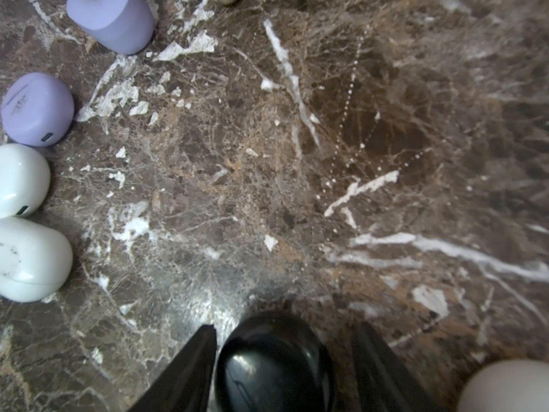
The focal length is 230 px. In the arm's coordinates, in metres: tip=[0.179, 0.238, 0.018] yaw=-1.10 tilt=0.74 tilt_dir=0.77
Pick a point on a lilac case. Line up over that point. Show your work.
Lilac case: pixel (117, 22)
Spot straight below the gripper: (282, 338)
Gap right in the image ≈ -0.102 m
Gap up in the image ≈ 0.164 m
Image right, in the arm's axes = (cos(yaw), sin(yaw)) = (cos(-1.10), sin(-1.10)) = (0.454, -0.891)
Image up, in the arm's axes = (-sin(yaw), cos(yaw)) = (0.891, 0.454)
Move = gap right × image right + gap up × image up = -0.102 × (0.454, -0.891) + 0.164 × (0.891, 0.454) = (0.100, 0.165) m
New position = tip + move = (0.179, 0.238) + (0.100, 0.165) = (0.279, 0.403) m
Distance to move = √(0.100² + 0.165²) = 0.193 m
Lined up before moving (within 0.02 m)? 0.193 ≥ 0.02, so no
